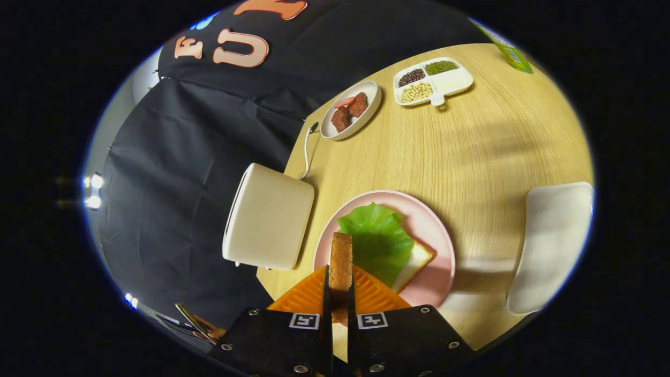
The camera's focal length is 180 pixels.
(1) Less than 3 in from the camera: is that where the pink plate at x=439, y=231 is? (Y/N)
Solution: N
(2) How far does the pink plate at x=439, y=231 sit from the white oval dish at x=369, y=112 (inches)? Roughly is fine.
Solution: 11
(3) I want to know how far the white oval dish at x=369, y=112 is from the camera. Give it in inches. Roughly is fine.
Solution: 13
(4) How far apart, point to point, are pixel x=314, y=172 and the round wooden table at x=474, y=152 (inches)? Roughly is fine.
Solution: 15
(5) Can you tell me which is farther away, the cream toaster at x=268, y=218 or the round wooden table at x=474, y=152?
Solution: cream toaster
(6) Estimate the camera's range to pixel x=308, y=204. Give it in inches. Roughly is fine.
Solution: 14
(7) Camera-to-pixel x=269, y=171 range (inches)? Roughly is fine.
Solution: 13
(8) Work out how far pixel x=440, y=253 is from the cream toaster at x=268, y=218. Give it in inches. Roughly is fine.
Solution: 11
